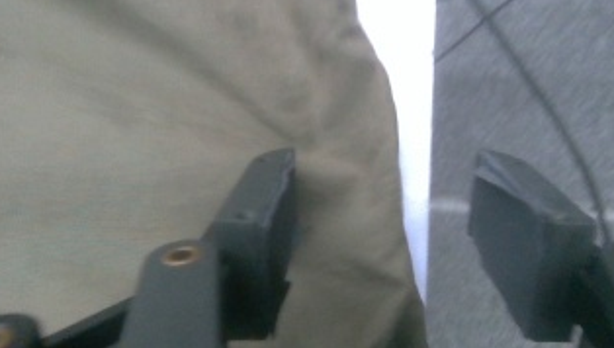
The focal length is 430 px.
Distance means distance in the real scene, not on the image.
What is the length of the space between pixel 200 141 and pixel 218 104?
0.01 metres

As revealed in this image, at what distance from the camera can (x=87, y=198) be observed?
0.415 feet

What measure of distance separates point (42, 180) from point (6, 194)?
0.034ft

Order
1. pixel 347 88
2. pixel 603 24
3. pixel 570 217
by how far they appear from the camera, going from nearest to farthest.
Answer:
pixel 570 217 → pixel 347 88 → pixel 603 24

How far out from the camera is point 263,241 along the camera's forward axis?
2.78 inches

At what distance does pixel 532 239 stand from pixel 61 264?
118mm

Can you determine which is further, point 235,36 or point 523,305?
point 235,36

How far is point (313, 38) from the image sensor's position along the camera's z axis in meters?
0.13

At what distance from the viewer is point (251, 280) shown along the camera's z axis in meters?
0.07

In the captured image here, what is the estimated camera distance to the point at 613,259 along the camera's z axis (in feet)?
0.20

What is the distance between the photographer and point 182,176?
5.03 inches

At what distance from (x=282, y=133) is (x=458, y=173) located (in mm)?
729

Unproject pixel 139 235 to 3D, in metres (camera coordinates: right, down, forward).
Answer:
(-0.046, 0.017, 0.123)

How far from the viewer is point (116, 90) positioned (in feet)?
0.45

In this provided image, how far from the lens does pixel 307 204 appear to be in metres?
0.12

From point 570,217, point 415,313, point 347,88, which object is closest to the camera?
point 570,217

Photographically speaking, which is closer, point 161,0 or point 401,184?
point 401,184

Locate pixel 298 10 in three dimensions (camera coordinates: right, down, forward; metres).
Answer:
(-0.003, -0.052, 0.133)

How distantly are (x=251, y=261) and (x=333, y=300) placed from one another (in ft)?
0.14

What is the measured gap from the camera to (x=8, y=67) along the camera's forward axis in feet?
0.46

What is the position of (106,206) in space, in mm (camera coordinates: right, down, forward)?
(-56, 9, 126)

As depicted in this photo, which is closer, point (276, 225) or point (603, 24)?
point (276, 225)

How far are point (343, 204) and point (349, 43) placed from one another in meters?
0.05
